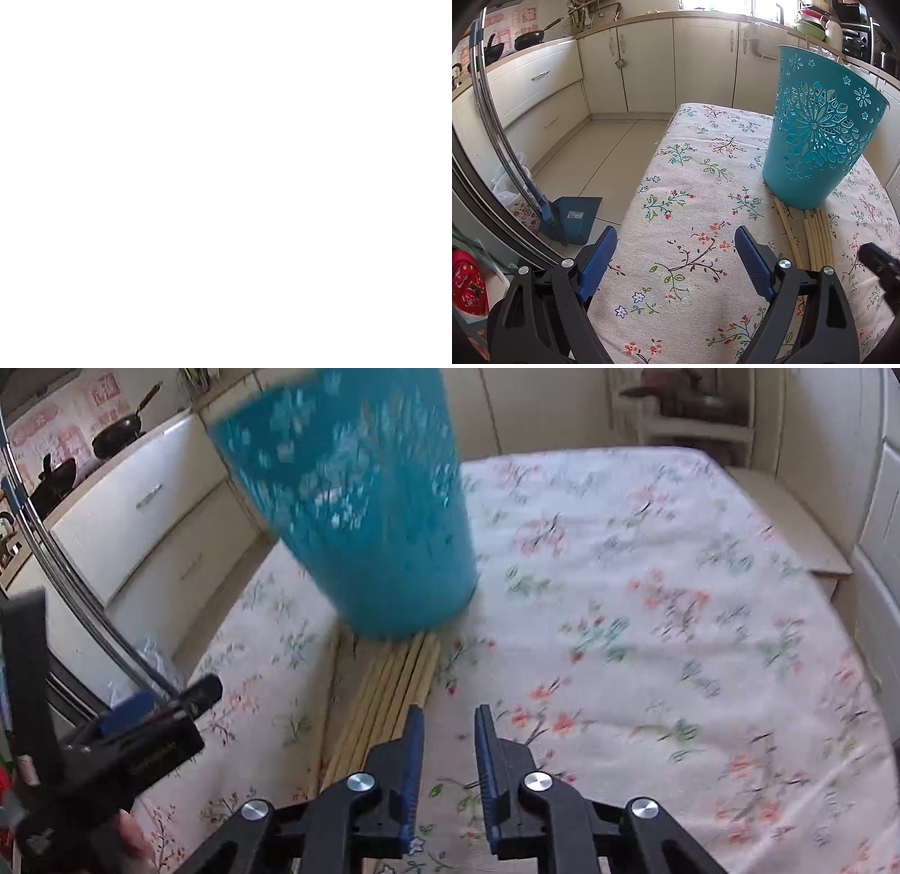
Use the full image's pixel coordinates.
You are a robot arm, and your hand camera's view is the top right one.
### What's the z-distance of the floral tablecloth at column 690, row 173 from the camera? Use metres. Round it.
0.21

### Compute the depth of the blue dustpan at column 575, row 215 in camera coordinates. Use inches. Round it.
26

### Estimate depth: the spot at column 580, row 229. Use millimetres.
590

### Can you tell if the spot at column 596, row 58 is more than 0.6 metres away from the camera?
yep

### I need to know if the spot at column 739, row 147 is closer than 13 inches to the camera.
yep

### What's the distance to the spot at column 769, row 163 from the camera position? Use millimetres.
183

